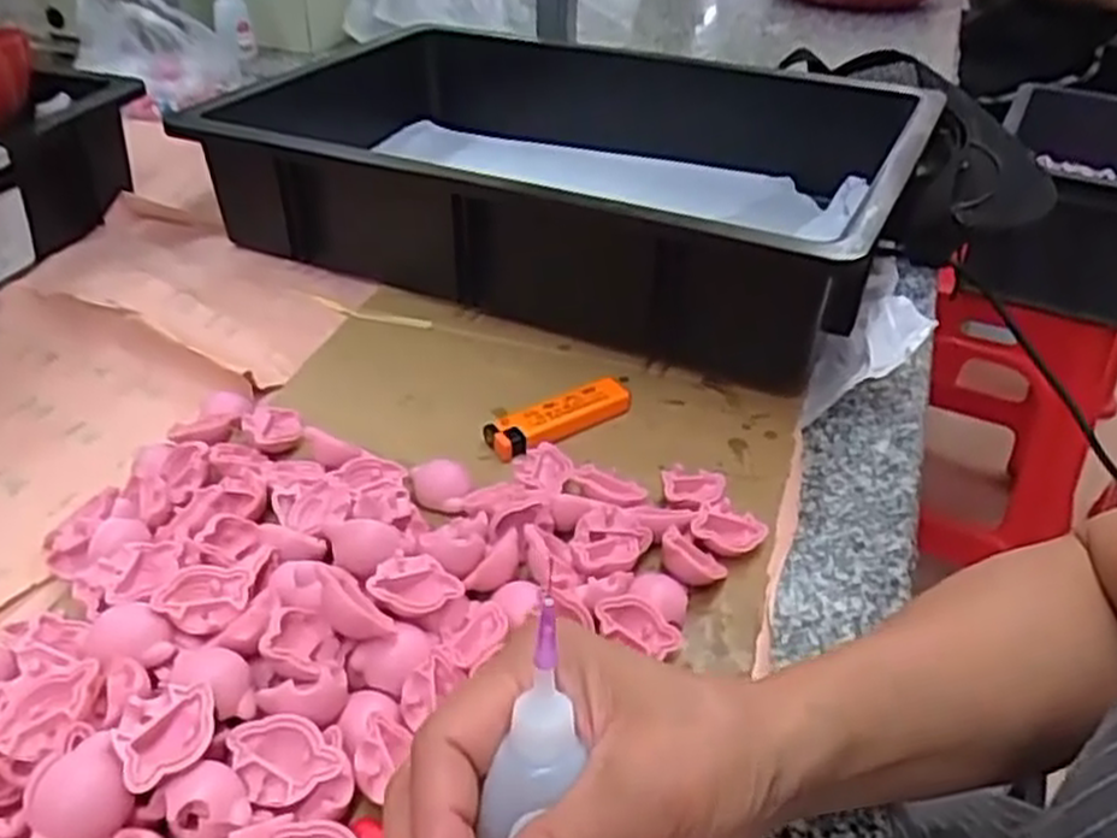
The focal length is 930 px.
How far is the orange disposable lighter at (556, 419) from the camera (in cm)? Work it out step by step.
Opposite edges: (486, 444), (629, 389)
Real size ≈ 7.9 cm
Apparent size = √((629 − 486)² + (444 − 389)²) = 153 px
Depth = focal length × real size / apparent size = 930 × 7.9 / 153 = 48.0 cm
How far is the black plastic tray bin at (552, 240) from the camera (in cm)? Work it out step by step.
Opposite edges: (166, 118), (889, 221)
Real size ≈ 50.0 cm
Apparent size = √((889 − 166)² + (221 − 118)²) = 730 px
Depth = focal length × real size / apparent size = 930 × 50.0 / 730 = 63.7 cm
